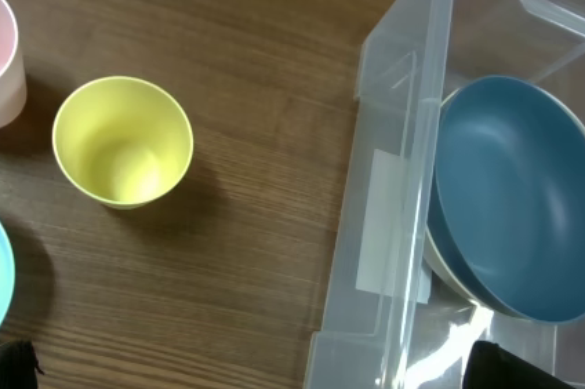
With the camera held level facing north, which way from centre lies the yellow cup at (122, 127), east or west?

west

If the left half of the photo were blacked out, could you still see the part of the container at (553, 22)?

yes

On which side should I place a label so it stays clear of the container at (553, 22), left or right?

left

